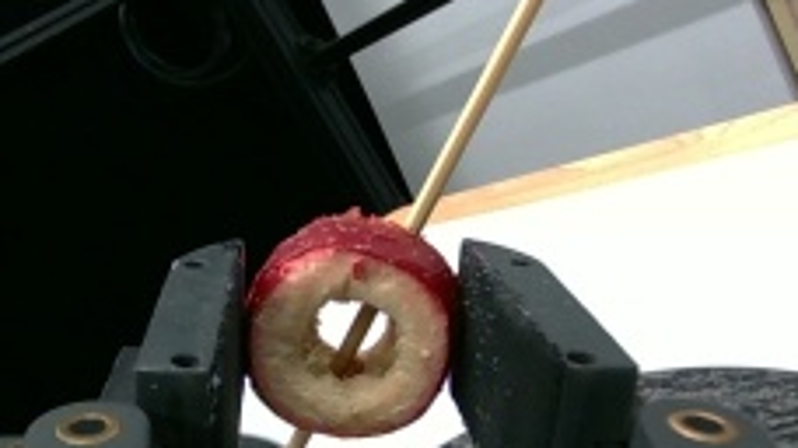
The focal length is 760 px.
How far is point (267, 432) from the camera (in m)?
0.43
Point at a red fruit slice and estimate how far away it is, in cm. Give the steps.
Pixel: (351, 260)
Endpoints: (353, 211), (353, 435)
Apparent size = 435 - 211 = 224 px
Actual size: about 3.2 cm
Depth = focal length * actual size / apparent size = 760 * 3.2 / 224 = 10.9 cm
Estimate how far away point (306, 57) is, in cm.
157.0
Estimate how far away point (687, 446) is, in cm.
6.7
